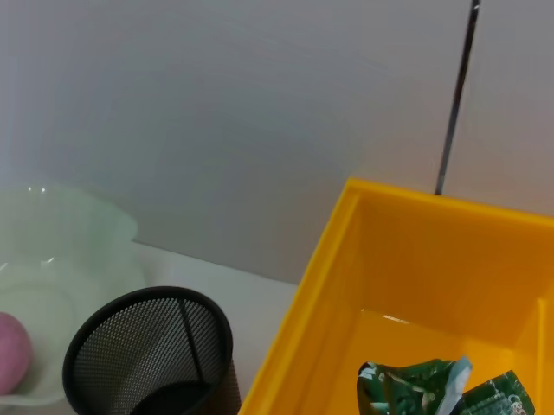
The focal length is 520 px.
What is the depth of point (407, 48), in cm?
25.5
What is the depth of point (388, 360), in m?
0.358
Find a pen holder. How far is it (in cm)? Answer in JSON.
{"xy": [152, 346], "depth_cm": 30.4}
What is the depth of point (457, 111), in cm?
27.1
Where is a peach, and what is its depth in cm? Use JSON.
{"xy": [14, 350], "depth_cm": 33.0}
